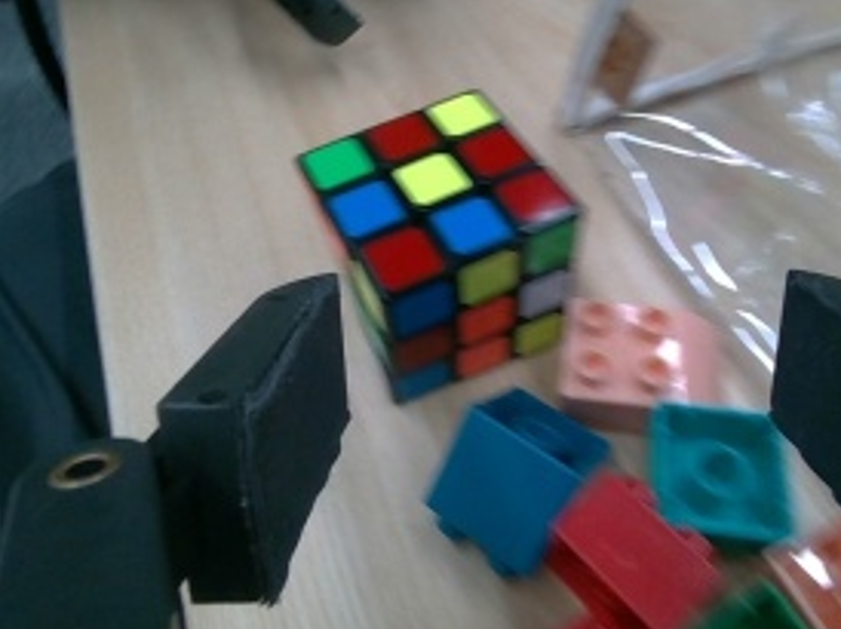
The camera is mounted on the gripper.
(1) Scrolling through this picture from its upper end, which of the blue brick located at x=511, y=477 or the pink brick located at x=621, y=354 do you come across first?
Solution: The pink brick.
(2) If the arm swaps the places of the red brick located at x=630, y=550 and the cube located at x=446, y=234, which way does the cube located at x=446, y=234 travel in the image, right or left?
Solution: Right.
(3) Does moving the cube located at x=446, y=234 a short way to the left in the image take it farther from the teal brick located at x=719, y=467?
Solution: Yes.
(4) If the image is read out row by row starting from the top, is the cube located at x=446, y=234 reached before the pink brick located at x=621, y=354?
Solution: Yes.
